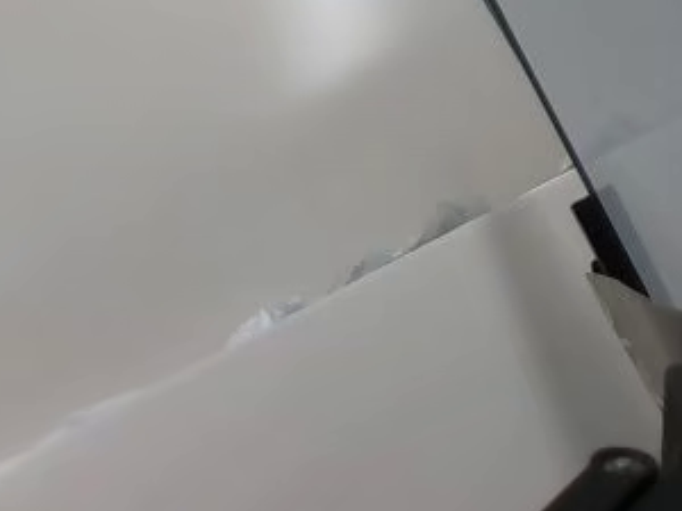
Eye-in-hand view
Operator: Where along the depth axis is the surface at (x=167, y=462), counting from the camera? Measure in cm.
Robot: 120.6 centimeters.
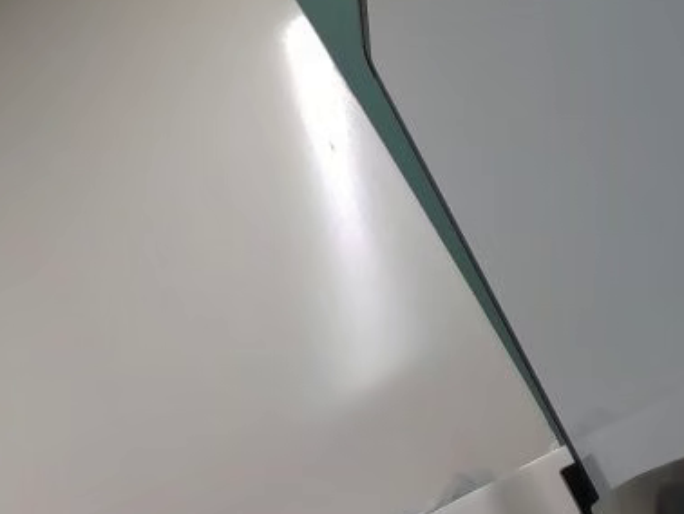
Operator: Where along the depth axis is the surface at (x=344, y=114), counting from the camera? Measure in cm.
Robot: 163.7 centimeters.
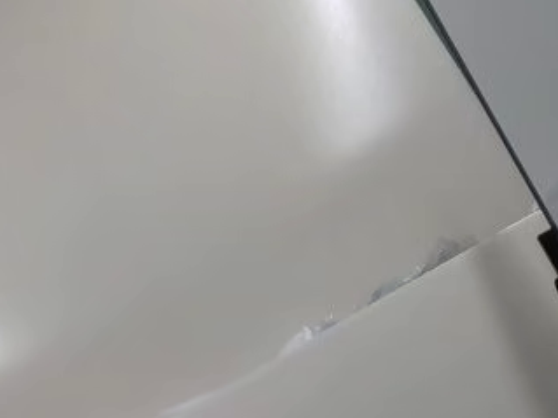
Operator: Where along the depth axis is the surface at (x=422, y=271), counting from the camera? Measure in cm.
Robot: 118.5 centimeters.
